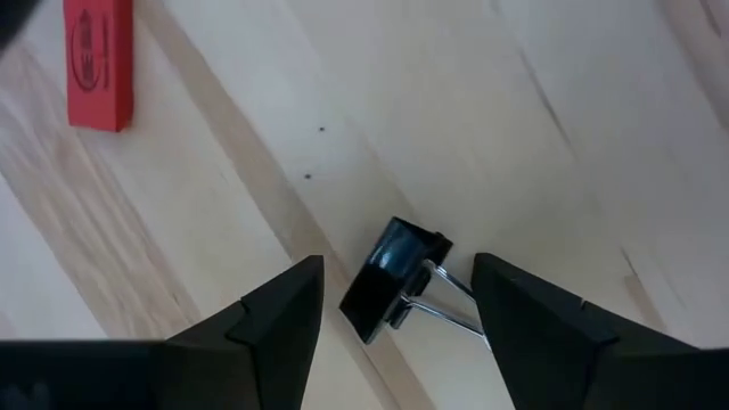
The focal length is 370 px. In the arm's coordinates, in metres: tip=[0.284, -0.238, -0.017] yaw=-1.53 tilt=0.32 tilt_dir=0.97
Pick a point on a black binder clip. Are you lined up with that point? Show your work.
Black binder clip: pixel (393, 279)
Where the gripper would land: (401, 272)
Error right in the image ≈ 0.001 m
Error up in the image ≈ 0.003 m
Image right, in the arm's axes = (cos(yaw), sin(yaw)) = (cos(-1.53), sin(-1.53)) = (0.041, -0.999)
Image up, in the arm's axes = (-sin(yaw), cos(yaw)) = (0.999, 0.041)
Move = error right × image right + error up × image up = 0.001 × (0.041, -0.999) + 0.003 × (0.999, 0.041) = (0.003, -0.001) m
Goal = tip + move = (0.284, -0.238) + (0.003, -0.001) = (0.287, -0.239) m
Length of the move = √(0.003² + (-0.001)²) = 0.003 m
Lined up (within 0.02 m)? 0.003 < 0.02, so yes
